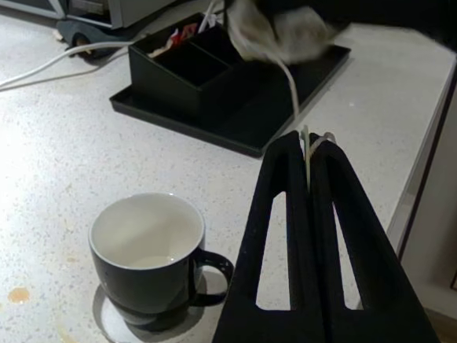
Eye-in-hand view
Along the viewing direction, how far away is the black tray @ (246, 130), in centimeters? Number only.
69.0
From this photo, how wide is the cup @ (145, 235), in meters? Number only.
0.087
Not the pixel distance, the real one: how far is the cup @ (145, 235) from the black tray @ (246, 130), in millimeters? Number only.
306
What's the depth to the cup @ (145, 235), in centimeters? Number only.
41.5
